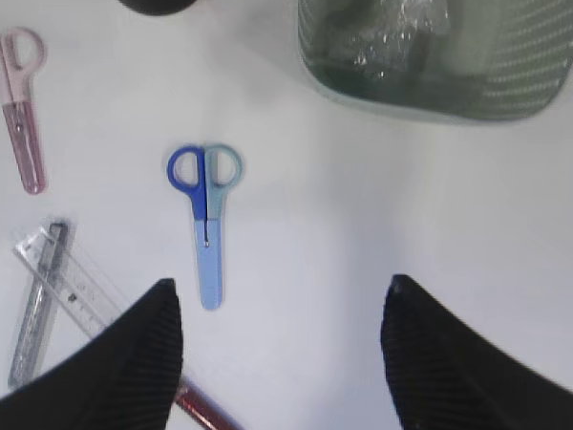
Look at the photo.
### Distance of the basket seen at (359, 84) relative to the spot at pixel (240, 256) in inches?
6.0 inches

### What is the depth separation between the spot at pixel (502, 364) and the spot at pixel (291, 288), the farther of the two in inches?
10.6 inches

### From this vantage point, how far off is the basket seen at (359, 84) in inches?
13.1 inches

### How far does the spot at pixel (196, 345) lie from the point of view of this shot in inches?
13.9 inches

